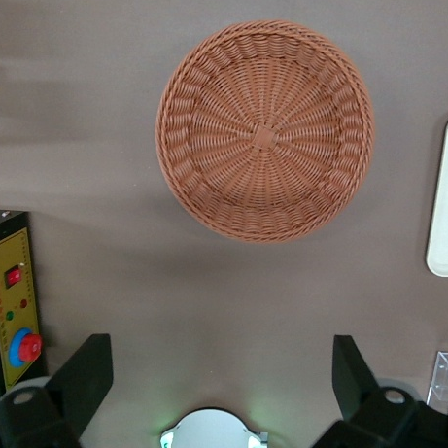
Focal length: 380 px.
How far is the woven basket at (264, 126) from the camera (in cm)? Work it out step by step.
True span ≈ 28.9 cm
Edge pixels: (264, 21), (264, 242)
Span in the image = 242 - 21 = 221 px
Depth = focal length × true span / span in the image = 380 × 28.9 / 221 = 49.7 cm
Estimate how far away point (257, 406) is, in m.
0.695
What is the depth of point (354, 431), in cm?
8.5
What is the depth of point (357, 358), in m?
0.127
